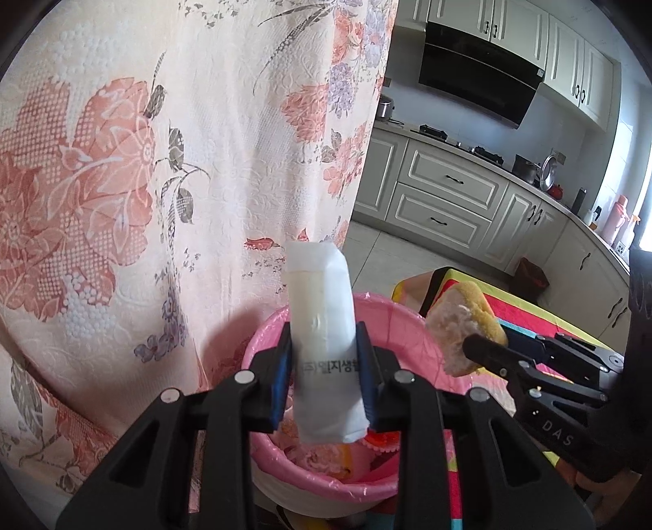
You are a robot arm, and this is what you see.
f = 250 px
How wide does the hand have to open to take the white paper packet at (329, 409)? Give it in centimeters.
about 2.7 cm
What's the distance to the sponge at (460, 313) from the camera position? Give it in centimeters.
about 15.8 cm
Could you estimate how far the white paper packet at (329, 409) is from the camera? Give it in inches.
about 3.8 in
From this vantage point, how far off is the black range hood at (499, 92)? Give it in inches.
about 46.7 in
